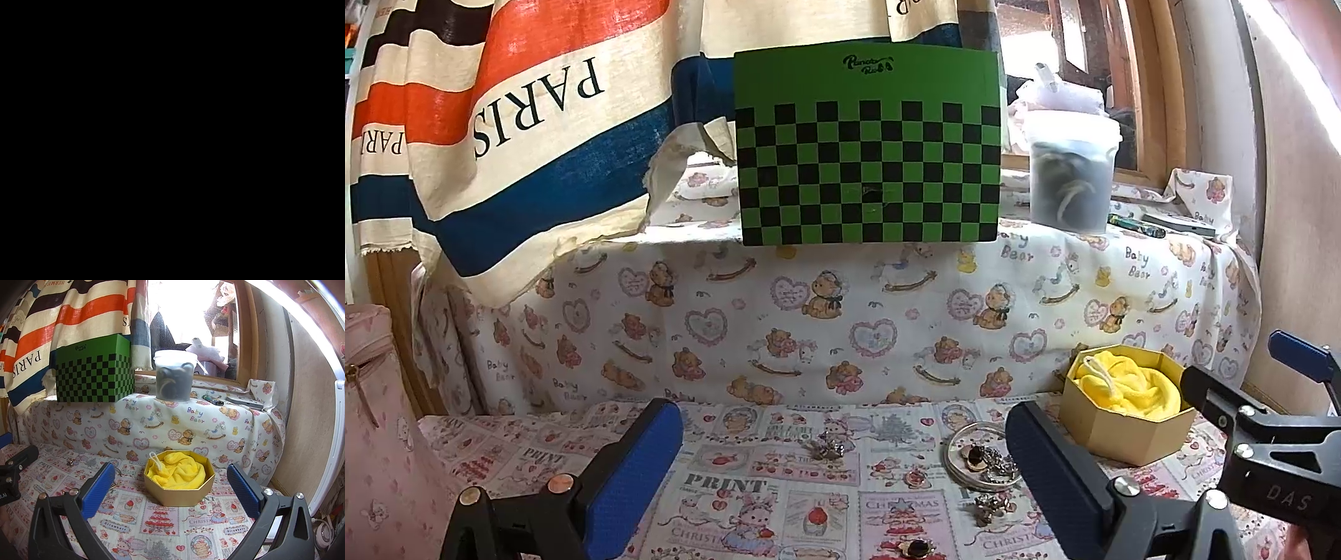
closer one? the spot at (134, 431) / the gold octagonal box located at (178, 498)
the gold octagonal box located at (178, 498)
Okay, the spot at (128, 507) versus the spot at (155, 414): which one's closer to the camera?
the spot at (128, 507)
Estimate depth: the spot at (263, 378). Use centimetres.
around 32.8 cm
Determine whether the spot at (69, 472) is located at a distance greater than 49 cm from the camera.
no
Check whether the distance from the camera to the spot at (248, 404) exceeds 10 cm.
yes
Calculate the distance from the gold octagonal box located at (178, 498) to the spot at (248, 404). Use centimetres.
around 26.3 cm
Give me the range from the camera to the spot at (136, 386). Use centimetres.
around 34.9 cm
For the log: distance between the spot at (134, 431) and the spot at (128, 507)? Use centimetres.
around 15.3 cm
